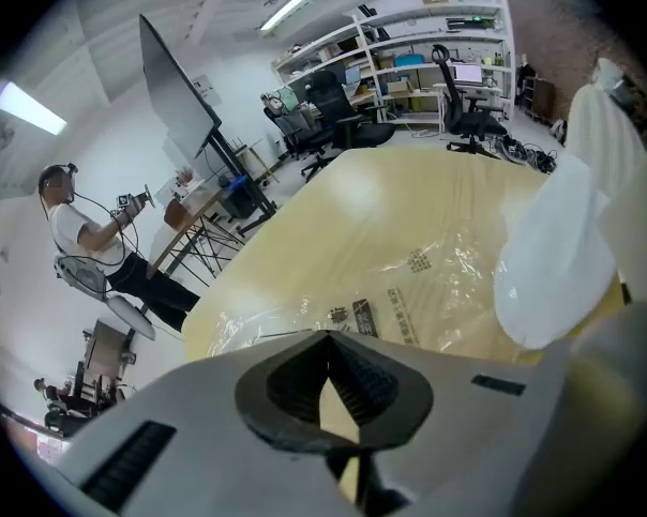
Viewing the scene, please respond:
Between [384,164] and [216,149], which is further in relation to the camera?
[216,149]

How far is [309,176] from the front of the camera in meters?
1.911

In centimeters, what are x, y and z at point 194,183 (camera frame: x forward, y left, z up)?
(140.0, 141.7, 80.9)

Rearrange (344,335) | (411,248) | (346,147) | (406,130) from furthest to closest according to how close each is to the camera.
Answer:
(406,130) > (346,147) > (411,248) > (344,335)

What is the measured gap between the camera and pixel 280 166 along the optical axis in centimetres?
291.1

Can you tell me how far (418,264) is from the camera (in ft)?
0.524

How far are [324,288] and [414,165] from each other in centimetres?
28.8

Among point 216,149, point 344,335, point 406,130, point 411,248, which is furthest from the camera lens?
point 406,130

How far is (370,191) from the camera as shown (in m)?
0.262

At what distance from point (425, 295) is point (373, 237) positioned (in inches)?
3.82

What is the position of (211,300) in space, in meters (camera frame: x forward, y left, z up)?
(0.252, 0.199, -0.076)

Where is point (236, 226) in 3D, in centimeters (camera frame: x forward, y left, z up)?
(204.4, 119.7, 43.5)

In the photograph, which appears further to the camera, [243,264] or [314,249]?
[243,264]

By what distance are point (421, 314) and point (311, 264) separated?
142 millimetres

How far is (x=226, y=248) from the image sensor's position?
183.1 centimetres

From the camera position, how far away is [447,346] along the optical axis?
0.108 metres

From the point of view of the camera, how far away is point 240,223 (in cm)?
208.7

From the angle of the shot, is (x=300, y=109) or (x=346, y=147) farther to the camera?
(x=300, y=109)

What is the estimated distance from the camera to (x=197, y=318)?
0.240 m

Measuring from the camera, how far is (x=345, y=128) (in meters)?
1.151

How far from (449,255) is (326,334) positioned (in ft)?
0.504

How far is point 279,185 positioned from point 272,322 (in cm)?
253.2

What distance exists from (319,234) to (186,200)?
1.839 m
